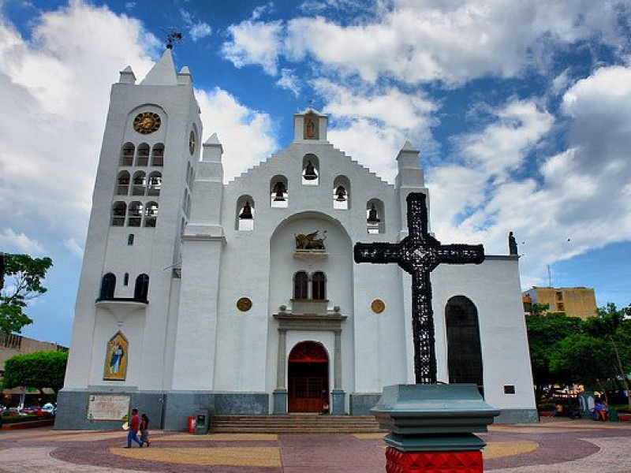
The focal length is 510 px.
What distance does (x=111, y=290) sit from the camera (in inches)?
916

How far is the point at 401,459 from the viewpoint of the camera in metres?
4.13

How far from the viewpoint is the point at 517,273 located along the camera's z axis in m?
24.5

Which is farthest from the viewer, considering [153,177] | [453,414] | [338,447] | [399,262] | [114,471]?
[153,177]

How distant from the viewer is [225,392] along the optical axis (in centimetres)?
2169

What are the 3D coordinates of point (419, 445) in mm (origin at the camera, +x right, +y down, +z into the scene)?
(837, 1691, 4098)

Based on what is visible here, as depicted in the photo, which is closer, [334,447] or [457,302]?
[334,447]

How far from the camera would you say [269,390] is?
22.5m

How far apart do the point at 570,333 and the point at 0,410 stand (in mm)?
33950

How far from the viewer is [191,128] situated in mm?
27266

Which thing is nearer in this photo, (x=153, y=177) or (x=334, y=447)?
(x=334, y=447)

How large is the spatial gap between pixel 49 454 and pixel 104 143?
16.9 metres

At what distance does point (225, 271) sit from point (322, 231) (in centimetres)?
516

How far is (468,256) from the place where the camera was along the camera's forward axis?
6.79m

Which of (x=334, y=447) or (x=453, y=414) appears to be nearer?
(x=453, y=414)

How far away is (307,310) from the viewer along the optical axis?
23.7 metres

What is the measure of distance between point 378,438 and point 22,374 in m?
24.1

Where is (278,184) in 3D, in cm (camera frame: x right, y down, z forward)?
(-184, -259, 2547)

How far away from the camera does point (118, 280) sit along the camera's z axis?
76.9 ft

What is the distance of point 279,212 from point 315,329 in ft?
19.2

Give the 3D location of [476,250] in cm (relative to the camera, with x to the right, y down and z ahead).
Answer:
(216, 19, 684)

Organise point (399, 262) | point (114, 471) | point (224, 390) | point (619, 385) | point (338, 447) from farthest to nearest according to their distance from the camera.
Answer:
point (619, 385) > point (224, 390) > point (338, 447) > point (114, 471) > point (399, 262)

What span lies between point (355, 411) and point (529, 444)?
836 centimetres
